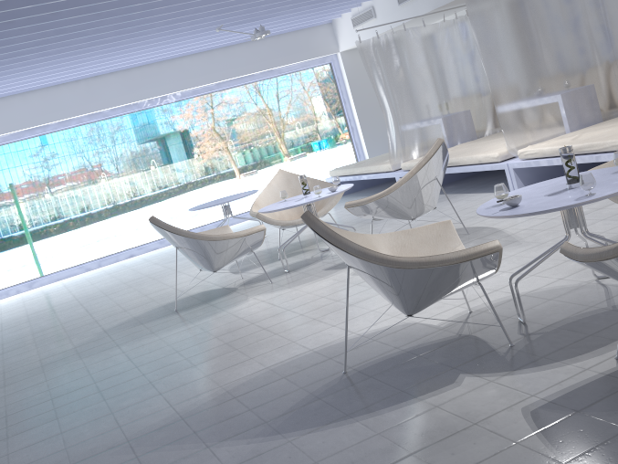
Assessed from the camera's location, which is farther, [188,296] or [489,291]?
[188,296]

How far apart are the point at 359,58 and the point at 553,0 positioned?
5.03 meters

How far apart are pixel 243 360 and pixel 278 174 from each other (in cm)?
379

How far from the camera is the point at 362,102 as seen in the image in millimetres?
12129

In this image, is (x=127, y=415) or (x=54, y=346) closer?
(x=127, y=415)

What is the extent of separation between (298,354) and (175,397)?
2.11ft

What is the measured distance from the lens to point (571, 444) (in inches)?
95.7

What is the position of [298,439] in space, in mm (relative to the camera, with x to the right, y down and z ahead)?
(-39, 779, 3103)

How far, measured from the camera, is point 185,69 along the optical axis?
36.6 ft

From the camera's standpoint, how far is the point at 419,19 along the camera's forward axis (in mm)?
10114

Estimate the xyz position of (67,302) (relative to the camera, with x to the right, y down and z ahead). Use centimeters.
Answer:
(-249, 72, 856)

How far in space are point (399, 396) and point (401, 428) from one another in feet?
1.03

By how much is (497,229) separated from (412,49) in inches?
157

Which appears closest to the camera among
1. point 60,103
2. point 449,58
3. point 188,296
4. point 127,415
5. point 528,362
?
point 528,362

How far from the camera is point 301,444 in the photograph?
3.05 m

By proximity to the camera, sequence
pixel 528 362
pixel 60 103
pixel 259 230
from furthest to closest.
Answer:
pixel 60 103 > pixel 259 230 > pixel 528 362

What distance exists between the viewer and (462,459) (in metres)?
2.55

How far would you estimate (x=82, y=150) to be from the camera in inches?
490

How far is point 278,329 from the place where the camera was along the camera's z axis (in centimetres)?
487

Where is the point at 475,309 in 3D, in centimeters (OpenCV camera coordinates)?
(84, 39, 409)

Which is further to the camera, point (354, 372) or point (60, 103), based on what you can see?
point (60, 103)

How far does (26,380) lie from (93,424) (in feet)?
5.32

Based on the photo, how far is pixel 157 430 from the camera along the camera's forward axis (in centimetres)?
369
